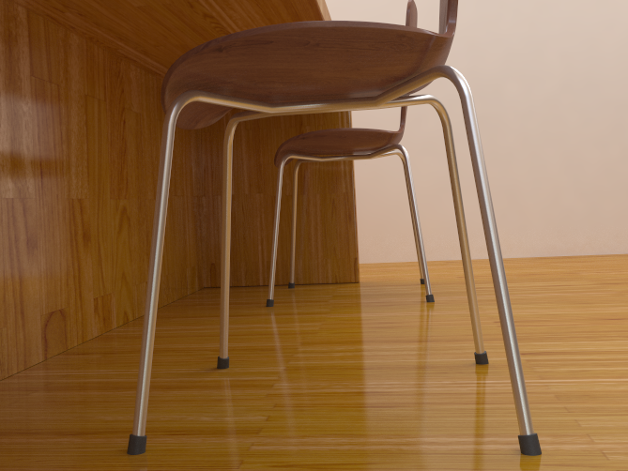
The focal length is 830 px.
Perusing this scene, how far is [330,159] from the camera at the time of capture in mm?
2065

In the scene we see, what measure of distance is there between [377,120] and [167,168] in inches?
92.7

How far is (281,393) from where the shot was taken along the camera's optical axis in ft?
3.34

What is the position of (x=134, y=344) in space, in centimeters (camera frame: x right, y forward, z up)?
(-31, 143, -19)

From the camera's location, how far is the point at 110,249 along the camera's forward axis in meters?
1.63

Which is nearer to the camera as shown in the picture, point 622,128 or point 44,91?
point 44,91

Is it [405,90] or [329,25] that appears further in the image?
[405,90]

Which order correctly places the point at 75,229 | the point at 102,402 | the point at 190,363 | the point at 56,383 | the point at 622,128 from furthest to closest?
1. the point at 622,128
2. the point at 75,229
3. the point at 190,363
4. the point at 56,383
5. the point at 102,402

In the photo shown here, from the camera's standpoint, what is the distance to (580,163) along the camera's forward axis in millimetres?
3051

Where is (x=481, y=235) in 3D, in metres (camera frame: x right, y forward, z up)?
(0.61, 3.09, 0.00)

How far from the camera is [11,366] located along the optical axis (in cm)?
119

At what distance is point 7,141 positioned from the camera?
3.92ft

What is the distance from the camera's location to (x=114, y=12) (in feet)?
4.36

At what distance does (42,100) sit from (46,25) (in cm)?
13

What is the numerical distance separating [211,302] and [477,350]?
1000mm

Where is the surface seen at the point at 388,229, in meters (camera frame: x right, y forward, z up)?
(0.27, 3.12, 0.02)

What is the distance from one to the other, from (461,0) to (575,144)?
67 centimetres

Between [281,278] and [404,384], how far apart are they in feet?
4.48

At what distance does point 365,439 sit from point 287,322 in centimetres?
83

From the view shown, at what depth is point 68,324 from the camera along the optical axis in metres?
1.41

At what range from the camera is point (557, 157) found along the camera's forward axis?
306 centimetres

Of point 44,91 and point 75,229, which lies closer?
point 44,91

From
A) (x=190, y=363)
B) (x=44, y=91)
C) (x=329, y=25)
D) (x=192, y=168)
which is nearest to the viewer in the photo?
(x=329, y=25)
